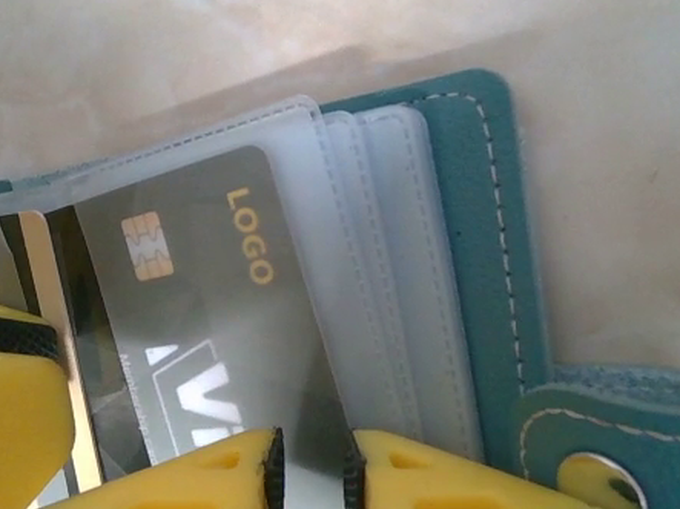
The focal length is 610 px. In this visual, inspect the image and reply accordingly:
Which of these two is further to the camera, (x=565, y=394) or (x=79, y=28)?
(x=79, y=28)

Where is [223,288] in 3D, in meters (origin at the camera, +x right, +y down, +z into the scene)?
(-0.019, 0.006, 0.097)

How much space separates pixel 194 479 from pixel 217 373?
2.9 cm

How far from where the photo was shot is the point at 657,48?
0.248 feet

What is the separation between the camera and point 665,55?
0.075 m

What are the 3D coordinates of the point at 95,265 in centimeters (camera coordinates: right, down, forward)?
(-4.4, 0.2, 10.7)

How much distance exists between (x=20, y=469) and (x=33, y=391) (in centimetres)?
1.2

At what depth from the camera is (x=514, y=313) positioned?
81mm

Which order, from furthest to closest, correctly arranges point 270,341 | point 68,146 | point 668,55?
point 68,146
point 270,341
point 668,55

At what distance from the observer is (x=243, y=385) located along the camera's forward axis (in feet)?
0.327

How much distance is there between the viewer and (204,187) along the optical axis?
0.095 meters

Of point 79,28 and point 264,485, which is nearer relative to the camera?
point 264,485

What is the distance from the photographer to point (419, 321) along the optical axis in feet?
0.282

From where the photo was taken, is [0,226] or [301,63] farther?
[0,226]

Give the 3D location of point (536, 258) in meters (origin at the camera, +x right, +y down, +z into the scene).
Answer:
(0.027, 0.000, 0.086)

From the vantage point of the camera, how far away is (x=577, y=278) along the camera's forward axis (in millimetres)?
85

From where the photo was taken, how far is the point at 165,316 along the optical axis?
0.103 metres

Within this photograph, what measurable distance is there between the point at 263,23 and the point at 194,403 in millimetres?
65

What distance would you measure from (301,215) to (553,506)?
49mm

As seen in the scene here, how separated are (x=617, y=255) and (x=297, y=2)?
60 mm

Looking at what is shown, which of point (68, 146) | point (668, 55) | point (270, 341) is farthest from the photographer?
point (68, 146)

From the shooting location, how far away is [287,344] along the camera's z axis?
0.095 m

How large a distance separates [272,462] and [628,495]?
4.5 centimetres
